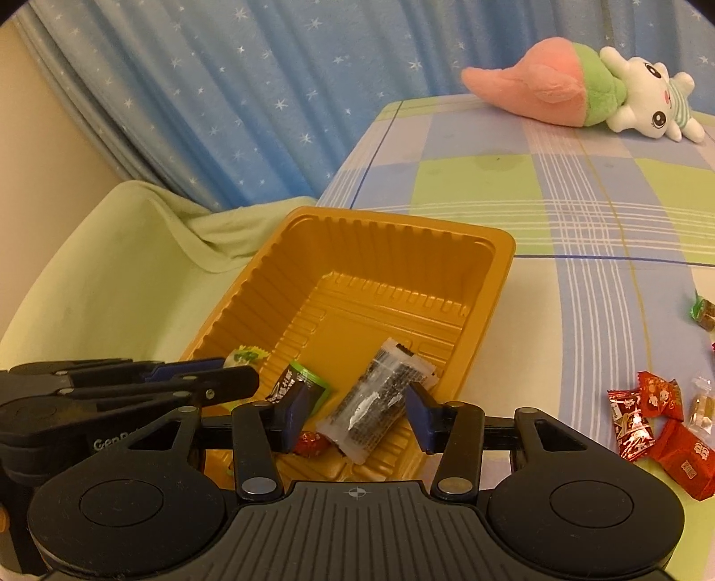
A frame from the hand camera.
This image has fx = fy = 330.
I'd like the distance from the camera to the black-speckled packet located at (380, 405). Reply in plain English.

The camera sees the black-speckled packet located at (380, 405) at a depth of 21.9 centimetres.

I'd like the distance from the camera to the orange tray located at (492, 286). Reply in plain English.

The camera sees the orange tray located at (492, 286) at a depth of 19.3 centimetres.

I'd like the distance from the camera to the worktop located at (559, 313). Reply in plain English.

The camera sees the worktop located at (559, 313) at a depth of 22.9 centimetres.

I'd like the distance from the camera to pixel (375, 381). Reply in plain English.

The camera sees pixel (375, 381) at a depth of 22.8 centimetres.

